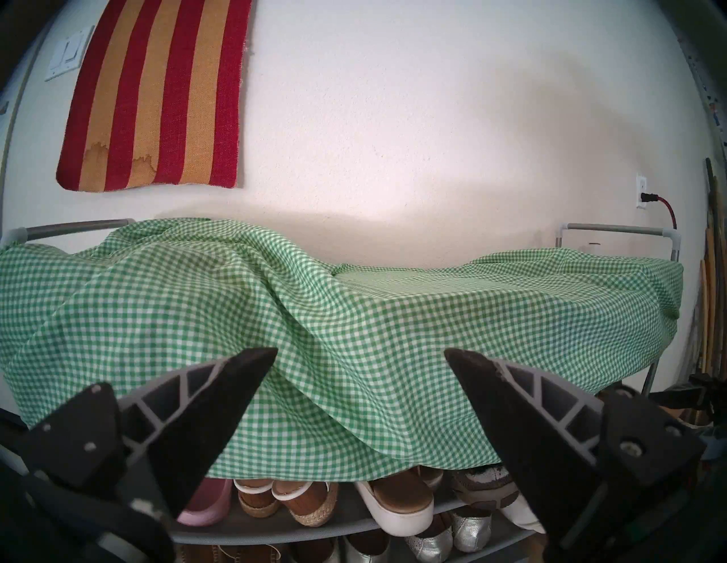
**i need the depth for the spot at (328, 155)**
494 millimeters

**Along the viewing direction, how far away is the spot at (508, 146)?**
571 millimeters

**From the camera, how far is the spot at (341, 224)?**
518 millimeters

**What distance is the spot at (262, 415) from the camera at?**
177 millimeters

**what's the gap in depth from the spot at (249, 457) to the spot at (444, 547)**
167 millimeters

